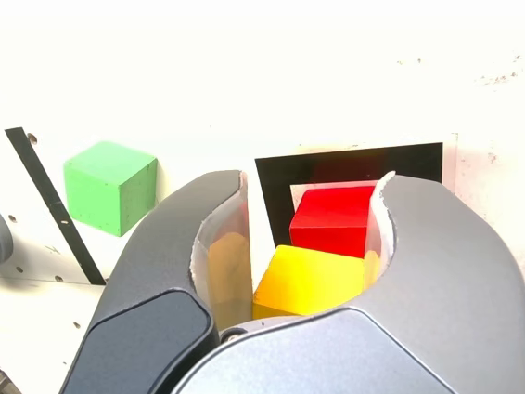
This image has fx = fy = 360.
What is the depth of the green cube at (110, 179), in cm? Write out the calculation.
Real size ≈ 5.4 cm
Opposite edges: (95, 227), (121, 145)
Apparent size = √((121 - 95)² + (227 - 145)²) = 86 px
Distance from the camera = focal length · real size / apparent size = 360 · 5.4 / 86 = 22.6 cm
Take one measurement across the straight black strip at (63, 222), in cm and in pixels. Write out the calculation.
Real size ≈ 14.8 cm
Opposite edges: (12, 128), (98, 285)
Apparent size = √((98 - 12)² + (285 - 128)²) = 179 px
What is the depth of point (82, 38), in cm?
20.7
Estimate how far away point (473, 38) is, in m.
0.148
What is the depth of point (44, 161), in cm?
26.9
